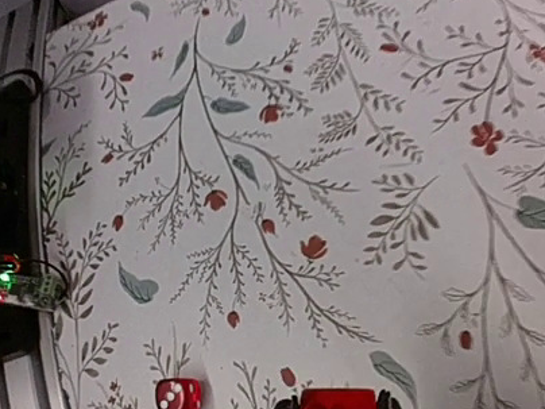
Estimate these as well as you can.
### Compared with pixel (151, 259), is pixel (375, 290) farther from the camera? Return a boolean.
false

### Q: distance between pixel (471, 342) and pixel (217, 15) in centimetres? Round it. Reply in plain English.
Between pixel (471, 342) and pixel (217, 15), the distance is 25cm.

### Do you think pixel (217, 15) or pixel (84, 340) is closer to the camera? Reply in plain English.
For pixel (217, 15) versus pixel (84, 340), closer to the camera is pixel (84, 340).

